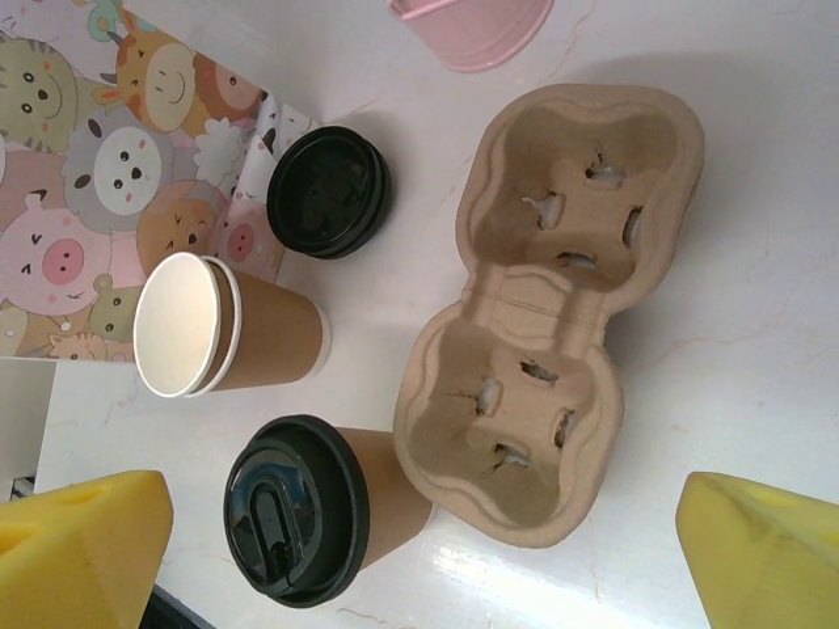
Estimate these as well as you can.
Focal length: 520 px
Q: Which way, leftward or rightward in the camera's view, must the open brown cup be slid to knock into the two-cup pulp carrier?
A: rightward
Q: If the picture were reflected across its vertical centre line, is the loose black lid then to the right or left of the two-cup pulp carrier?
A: right
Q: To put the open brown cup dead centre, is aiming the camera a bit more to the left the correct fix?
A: yes
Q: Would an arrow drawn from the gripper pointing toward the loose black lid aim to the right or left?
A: left
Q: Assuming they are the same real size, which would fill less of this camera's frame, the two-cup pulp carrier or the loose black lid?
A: the loose black lid
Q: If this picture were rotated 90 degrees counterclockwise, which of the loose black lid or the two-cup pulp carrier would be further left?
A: the loose black lid
